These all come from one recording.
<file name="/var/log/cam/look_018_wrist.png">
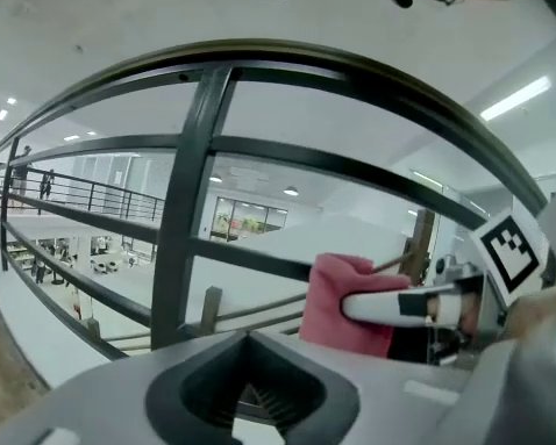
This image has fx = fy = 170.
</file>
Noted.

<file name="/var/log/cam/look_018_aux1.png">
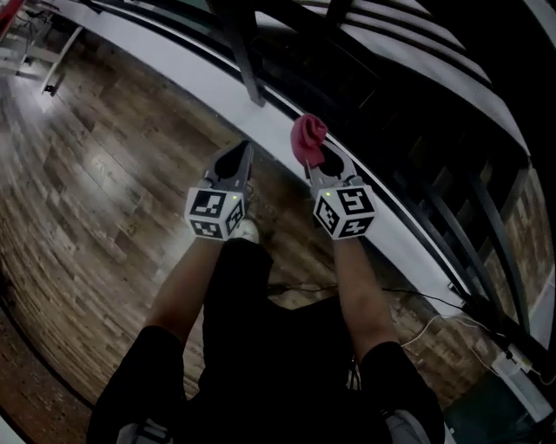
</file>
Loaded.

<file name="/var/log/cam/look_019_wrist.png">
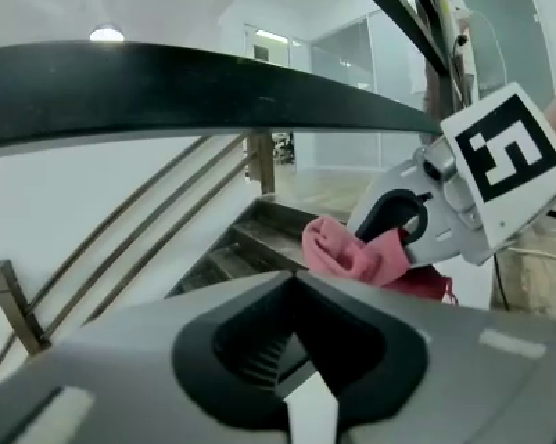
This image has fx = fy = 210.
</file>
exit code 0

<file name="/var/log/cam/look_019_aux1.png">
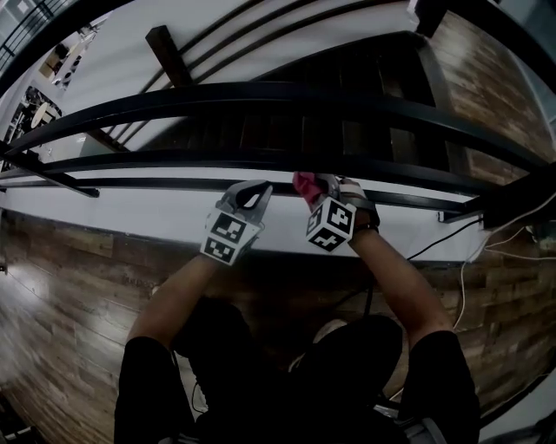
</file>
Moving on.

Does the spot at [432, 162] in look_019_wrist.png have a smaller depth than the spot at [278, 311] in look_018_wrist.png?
yep
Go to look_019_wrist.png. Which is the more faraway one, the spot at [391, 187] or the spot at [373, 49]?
the spot at [373, 49]
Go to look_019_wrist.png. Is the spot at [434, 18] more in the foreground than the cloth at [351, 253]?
nope
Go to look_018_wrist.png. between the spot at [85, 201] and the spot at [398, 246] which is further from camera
the spot at [85, 201]
